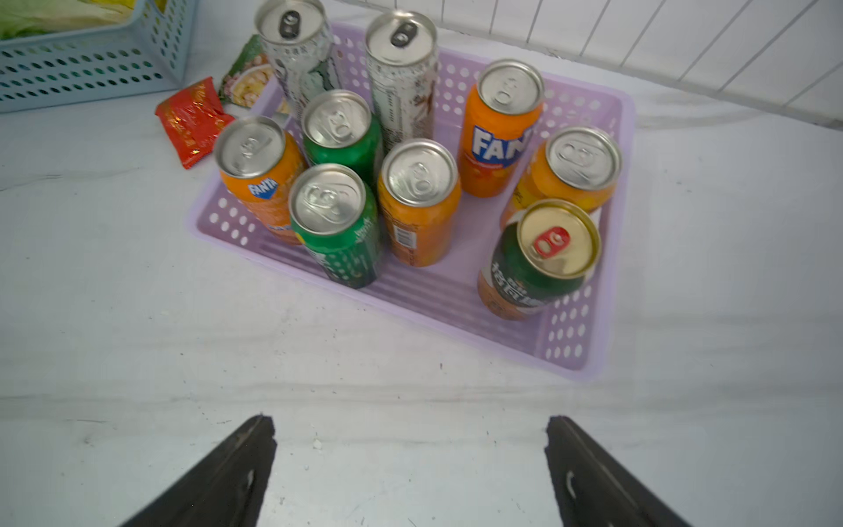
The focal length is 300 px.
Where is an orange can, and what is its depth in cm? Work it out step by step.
Location: (259, 158)
Endpoints: (244, 204), (298, 150)
Size in the image = √((298 - 244)² + (204 - 150)²) = 76 px
Physical size ≈ 6.1 cm
Depth = focal length · physical size / size in the image = 300 · 6.1 / 76 = 24.1 cm
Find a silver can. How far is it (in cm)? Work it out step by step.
Location: (402, 50)
Endpoints: (370, 82), (436, 78)
Size in the image = √((436 - 370)² + (82 - 78)²) = 66 px
Physical size ≈ 5.0 cm
Depth = focal length · physical size / size in the image = 300 · 5.0 / 66 = 22.7 cm
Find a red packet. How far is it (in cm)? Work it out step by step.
Location: (191, 116)
Endpoints: (169, 138), (221, 107)
Size in the image = √((221 - 169)² + (138 - 107)²) = 61 px
Physical size ≈ 7.2 cm
Depth = focal length · physical size / size in the image = 300 · 7.2 / 61 = 35.4 cm
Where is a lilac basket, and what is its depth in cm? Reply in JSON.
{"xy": [560, 341], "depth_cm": 25.3}
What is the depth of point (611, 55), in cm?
40.7
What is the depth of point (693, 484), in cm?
24.9
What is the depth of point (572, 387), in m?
0.275
